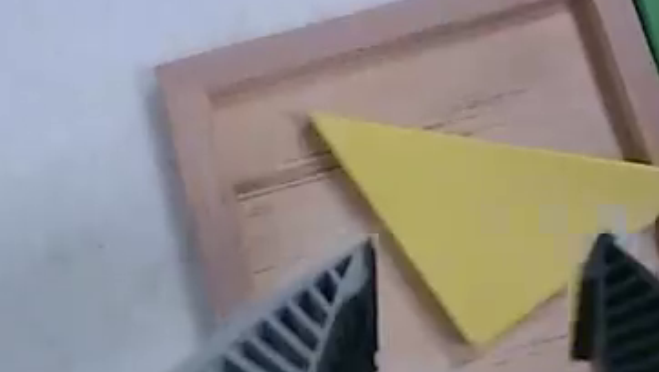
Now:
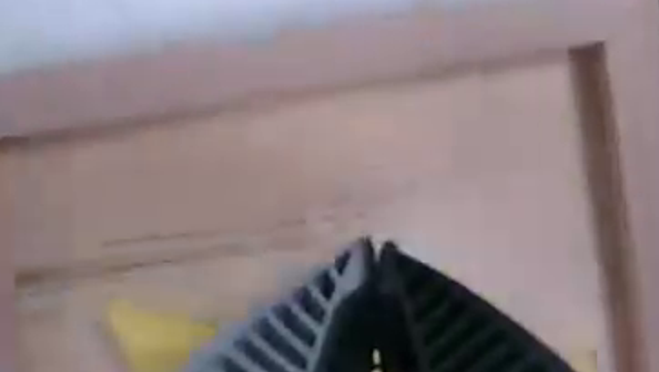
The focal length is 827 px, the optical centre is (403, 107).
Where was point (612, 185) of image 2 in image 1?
[614, 79]
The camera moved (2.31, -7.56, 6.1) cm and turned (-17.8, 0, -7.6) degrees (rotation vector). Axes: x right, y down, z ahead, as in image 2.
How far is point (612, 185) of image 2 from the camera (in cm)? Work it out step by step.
Match in image 1: (614, 79)
Lens distortion: small
Corrected for the turn = (614, 79) rotated by (17.8, 0, 7.6) degrees = (646, -158)
Parallax in y = -158 - 185 = -343 px
Pixels from centre = -158 - 107 = -265 px
Depth = (focal length * move down - pixels from centre * move ahead) / parallax = (827 * (-7.56) - (-265) * 6.1) / (-343) = (-6252.12 - (-1616.5)) / (-343) = -4635.62 / (-343) = 13.5 cm
